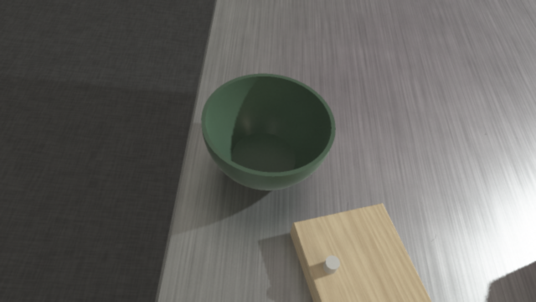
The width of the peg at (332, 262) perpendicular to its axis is 0.3 in.
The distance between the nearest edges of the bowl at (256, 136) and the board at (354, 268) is 0.8 in.
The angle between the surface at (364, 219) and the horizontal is 0 degrees.
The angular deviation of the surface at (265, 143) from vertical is 90 degrees.
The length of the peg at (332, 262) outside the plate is 0.3 in.
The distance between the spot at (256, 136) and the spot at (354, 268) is 4.5 in.
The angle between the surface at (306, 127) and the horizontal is 62 degrees.
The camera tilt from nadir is 37 degrees.
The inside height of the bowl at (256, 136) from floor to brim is 1.5 in.
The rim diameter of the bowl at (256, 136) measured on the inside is 3.0 in.
